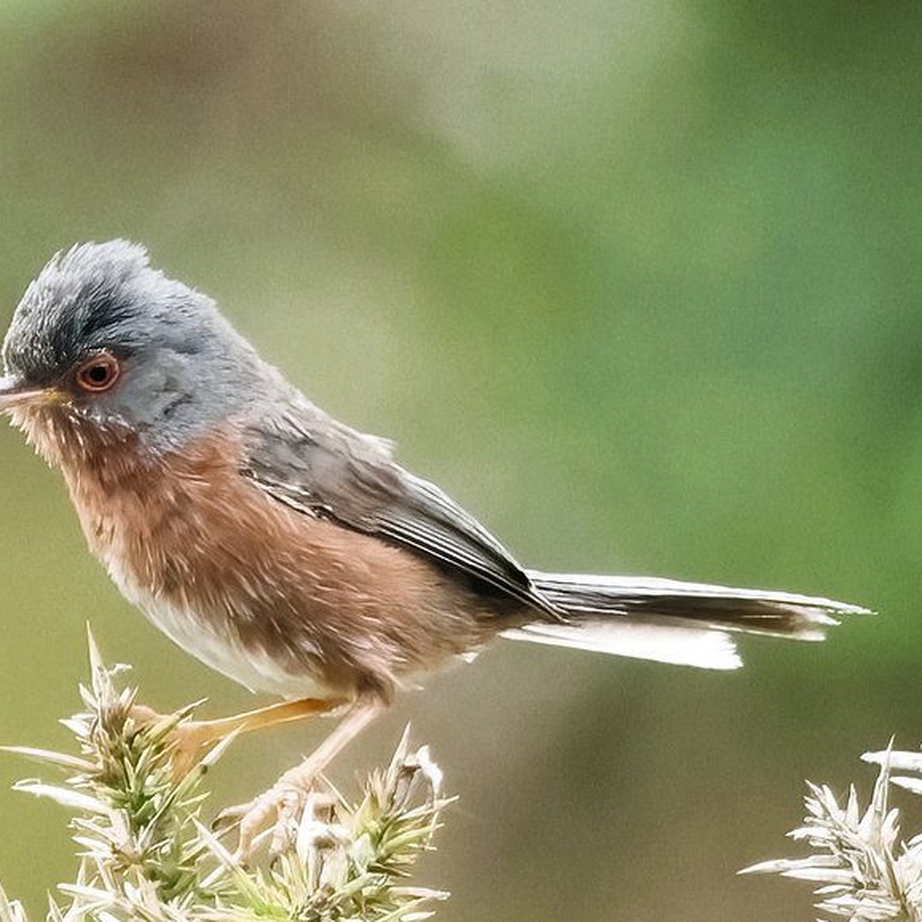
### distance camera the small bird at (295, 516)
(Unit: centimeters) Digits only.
36

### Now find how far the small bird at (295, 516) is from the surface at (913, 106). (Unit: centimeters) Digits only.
16

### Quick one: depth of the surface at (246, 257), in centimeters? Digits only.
46

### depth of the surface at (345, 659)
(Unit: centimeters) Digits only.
35

